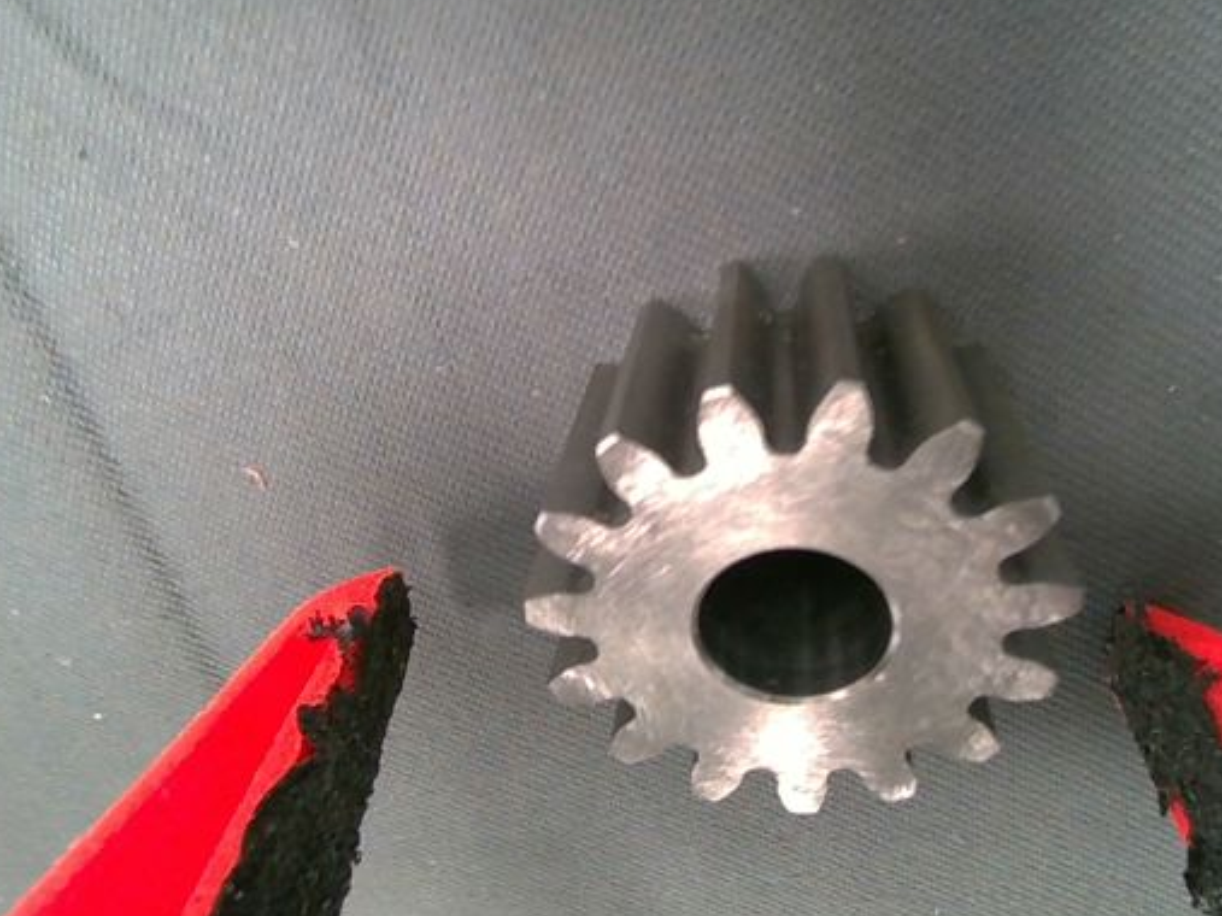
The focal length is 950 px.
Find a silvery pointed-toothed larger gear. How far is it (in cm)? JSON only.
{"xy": [794, 637], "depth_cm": 8.1}
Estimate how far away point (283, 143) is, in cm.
8.4
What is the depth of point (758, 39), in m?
0.077
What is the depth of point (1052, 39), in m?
0.076
